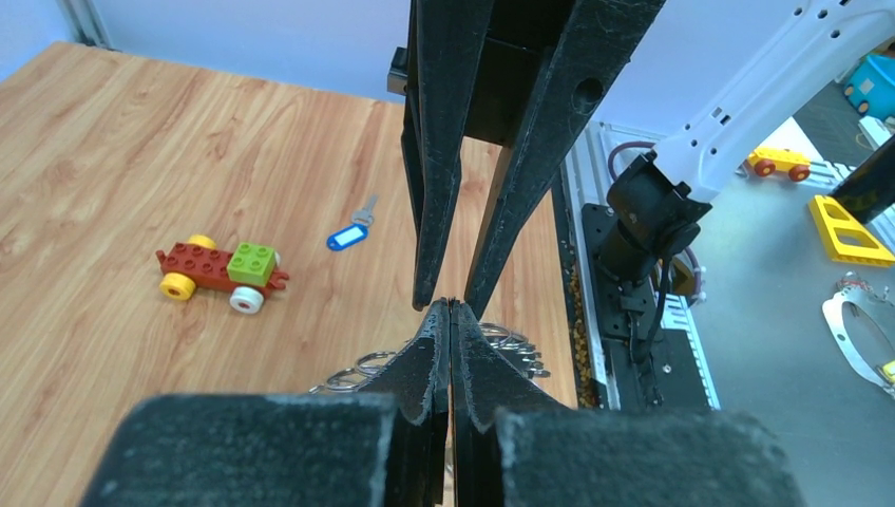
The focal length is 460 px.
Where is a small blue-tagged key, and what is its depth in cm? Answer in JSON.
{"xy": [349, 237], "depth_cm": 50.4}
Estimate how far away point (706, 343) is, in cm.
50.6
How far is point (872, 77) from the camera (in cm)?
291.8
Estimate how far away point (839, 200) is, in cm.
71.6
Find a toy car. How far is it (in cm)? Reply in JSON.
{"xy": [241, 271], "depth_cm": 40.2}
